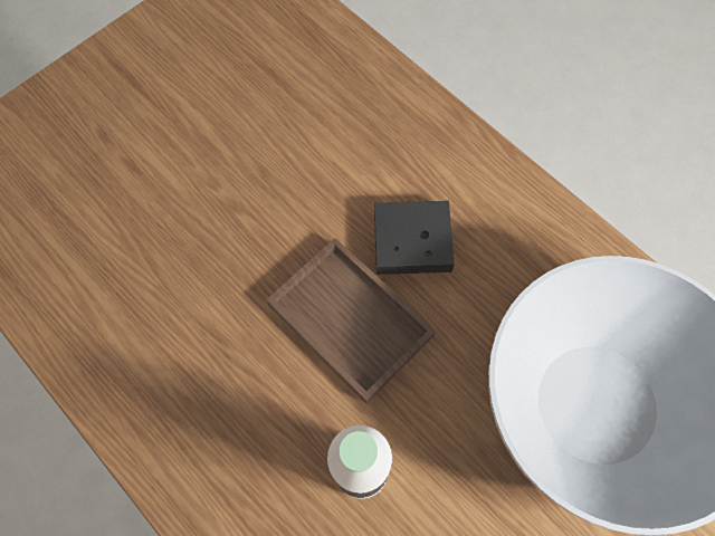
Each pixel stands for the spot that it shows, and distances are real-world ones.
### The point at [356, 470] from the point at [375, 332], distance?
23 cm

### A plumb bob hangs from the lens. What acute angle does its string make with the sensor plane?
68°

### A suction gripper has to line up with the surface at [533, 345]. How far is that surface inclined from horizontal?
45°

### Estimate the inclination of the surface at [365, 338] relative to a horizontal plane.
0°

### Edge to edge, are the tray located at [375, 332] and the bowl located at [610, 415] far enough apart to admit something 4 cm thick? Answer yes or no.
Yes

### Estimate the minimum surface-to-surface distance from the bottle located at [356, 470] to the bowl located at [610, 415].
10 cm

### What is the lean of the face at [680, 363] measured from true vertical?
44°

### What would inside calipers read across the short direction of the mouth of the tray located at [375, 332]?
9 cm

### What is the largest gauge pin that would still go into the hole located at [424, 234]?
1 cm

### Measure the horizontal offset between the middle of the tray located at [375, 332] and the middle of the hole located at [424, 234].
12 cm

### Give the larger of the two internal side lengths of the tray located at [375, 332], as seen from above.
14 cm

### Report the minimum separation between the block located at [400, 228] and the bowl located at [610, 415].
10 cm

